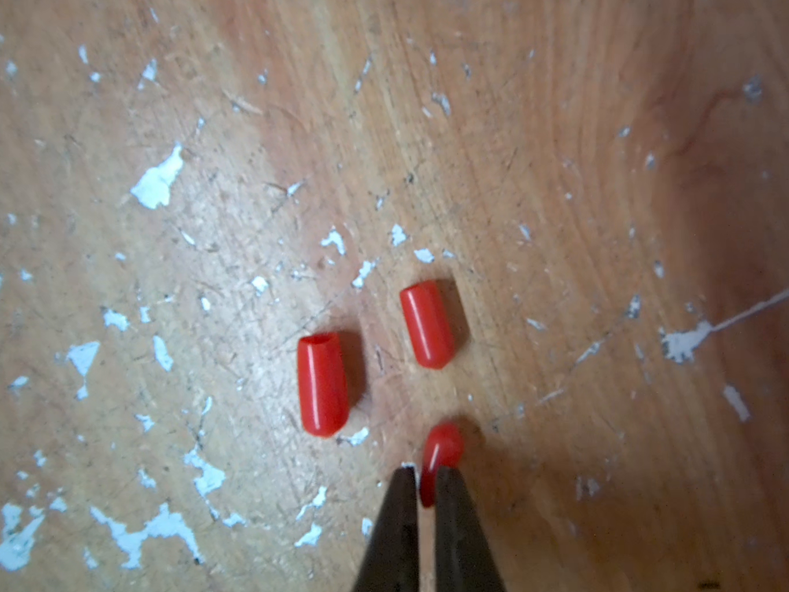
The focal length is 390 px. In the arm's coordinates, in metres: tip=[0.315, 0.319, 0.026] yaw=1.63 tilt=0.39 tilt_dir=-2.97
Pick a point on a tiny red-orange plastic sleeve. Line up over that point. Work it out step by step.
Tiny red-orange plastic sleeve: pixel (442, 449)
Where the gripper would land: (439, 495)
Gap right in the image ≈ 0.000 m
Gap up in the image ≈ 0.009 m
Image right, in the arm's axes = (cos(yaw), sin(yaw)) = (cos(1.63), sin(1.63)) = (-0.059, 0.998)
Image up, in the arm's axes = (-sin(yaw), cos(yaw)) = (-0.998, -0.059)
Move = gap right × image right + gap up × image up = 0.000 × (-0.059, 0.998) + 0.009 × (-0.998, -0.059) = (-0.009, -0.001) m
Target = tip + move = (0.315, 0.319) + (-0.009, -0.001) = (0.306, 0.318) m
Distance to move = √((-0.009)² + (-0.001)²) = 0.009 m
Lined up already (within 0.02 m)? 0.009 < 0.02, so yes
